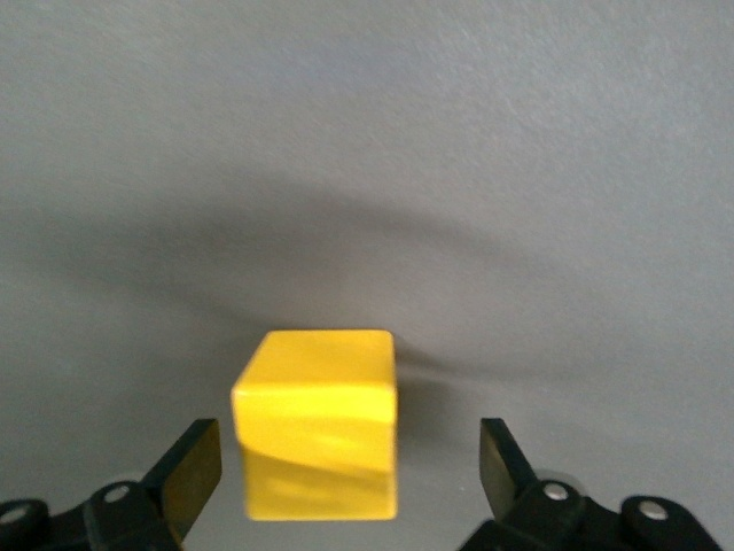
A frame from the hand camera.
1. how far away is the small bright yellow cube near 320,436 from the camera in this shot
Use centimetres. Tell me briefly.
About 13.2 centimetres from the camera.
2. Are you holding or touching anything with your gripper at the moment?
No, the gripper is open and empty.
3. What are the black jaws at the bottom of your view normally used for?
Grasping and holding objects.
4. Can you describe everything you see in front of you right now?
A bright yellow block with slightly rounded edges sits on a plain grey surface. The two black fingers of my gripper reach in from the bottom corners, one on each side of it. Soft shadows fall across the surface, and nothing else is in view.
